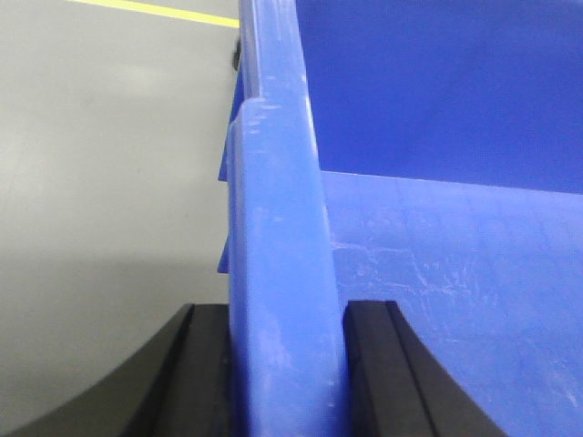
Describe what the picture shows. Two dark gripper fingers reach in from the bottom edge, with a large blue object filling the right side and a plain grey surface on the left.
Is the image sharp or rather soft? The image is rather soft, with little fine detail.
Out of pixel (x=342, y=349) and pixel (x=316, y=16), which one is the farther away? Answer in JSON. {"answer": "pixel (x=316, y=16)"}
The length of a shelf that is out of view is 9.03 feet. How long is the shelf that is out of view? The shelf is 9.03 feet long.
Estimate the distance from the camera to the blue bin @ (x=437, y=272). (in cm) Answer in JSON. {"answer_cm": 31.5}
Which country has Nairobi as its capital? Nairobi is the capital of Kenya.
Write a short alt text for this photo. Close-up of a gripper's dark fingers at a smooth blue object.
